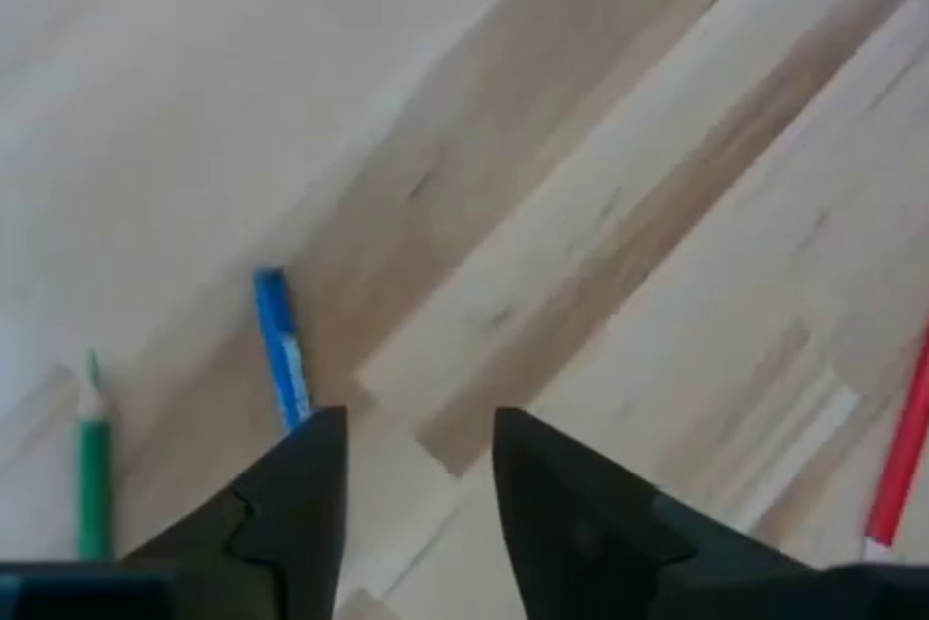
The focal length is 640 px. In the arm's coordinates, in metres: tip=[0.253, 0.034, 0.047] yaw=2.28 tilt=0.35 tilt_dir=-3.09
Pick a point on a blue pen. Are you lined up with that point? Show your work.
Blue pen: pixel (280, 343)
Going straight down, the gripper lands at: (360, 384)
Offset right in the picture ~ -0.021 m
Offset up in the picture ~ 0.012 m
Picture right, in the arm's axes = (cos(yaw), sin(yaw)) = (cos(2.28), sin(2.28)) = (-0.651, 0.759)
Picture up, in the arm's axes = (-sin(yaw), cos(yaw)) = (-0.759, -0.651)
Move = offset right * picture right + offset up * picture up = -0.021 * (-0.651, 0.759) + 0.012 * (-0.759, -0.651) = (0.005, -0.024) m
Goal = tip + move = (0.253, 0.034) + (0.005, -0.024) = (0.258, 0.010) m
Distance to move = sqrt(0.005**2 + (-0.024)**2) = 0.025 m
Lined up (within 0.02 m)? 0.025 >= 0.02, so no
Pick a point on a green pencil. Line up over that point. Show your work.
Green pencil: pixel (92, 470)
Going straight down, the gripper lands at: (360, 384)
Offset right in the picture ~ -0.067 m
Offset up in the picture ~ -0.019 m
Picture right, in the arm's axes = (cos(yaw), sin(yaw)) = (cos(2.28), sin(2.28)) = (-0.651, 0.759)
Picture up, in the arm's axes = (-sin(yaw), cos(yaw)) = (-0.759, -0.651)
Move = offset right * picture right + offset up * picture up = -0.067 * (-0.651, 0.759) + (-0.019) * (-0.759, -0.651) = (0.058, -0.038) m
Goal = tip + move = (0.253, 0.034) + (0.058, -0.038) = (0.311, -0.004) m
Distance to move = sqrt(0.058**2 + (-0.038)**2) = 0.069 m
Lined up before moving (within 0.02 m)? 0.069 >= 0.02, so no
